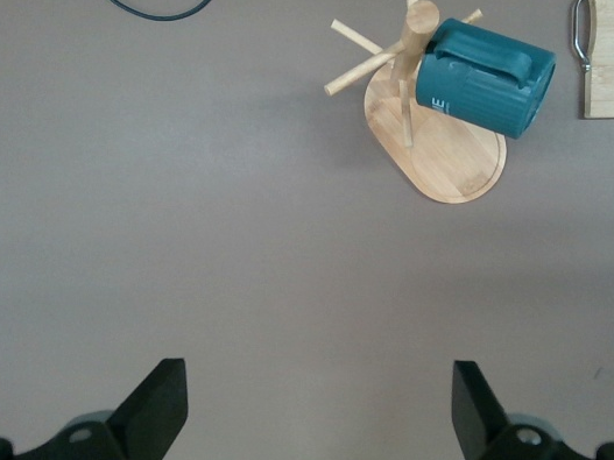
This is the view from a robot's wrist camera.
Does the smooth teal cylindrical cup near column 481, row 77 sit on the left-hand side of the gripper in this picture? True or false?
False
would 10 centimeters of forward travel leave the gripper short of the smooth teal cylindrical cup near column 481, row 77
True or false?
True
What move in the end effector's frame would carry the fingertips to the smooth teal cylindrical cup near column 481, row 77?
Right by 11.7 centimeters, up by 15.6 centimeters, forward by 21.0 centimeters
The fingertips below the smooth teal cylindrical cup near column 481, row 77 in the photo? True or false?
True
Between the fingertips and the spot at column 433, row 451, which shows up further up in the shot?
The fingertips
